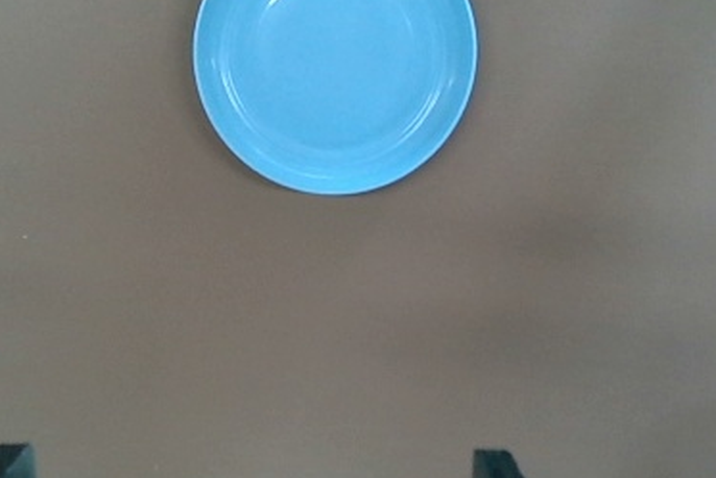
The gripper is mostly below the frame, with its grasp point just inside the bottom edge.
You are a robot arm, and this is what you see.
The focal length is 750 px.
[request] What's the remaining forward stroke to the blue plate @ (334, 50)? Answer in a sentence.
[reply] The remaining forward travel before the fingers are even with the blue plate @ (334, 50) is 0.393 m.
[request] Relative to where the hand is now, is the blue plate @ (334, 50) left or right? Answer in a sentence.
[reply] With the gripper as reference, the blue plate @ (334, 50) sits to the right.
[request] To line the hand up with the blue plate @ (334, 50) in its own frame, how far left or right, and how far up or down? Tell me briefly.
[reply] Go 0.033 m to the right and 0.121 m up.
